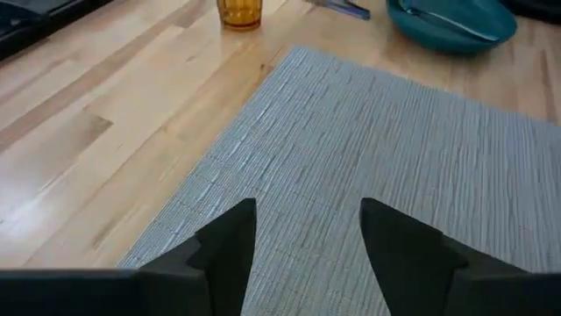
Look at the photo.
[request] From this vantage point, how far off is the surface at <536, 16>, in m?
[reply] 0.518 m.
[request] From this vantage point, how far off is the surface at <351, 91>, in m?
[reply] 0.369 m.
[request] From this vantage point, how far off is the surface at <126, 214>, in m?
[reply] 0.252 m.
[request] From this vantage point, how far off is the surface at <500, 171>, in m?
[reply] 0.305 m.
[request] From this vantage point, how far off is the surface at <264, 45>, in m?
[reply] 0.427 m.
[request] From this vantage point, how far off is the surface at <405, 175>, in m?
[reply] 0.294 m.
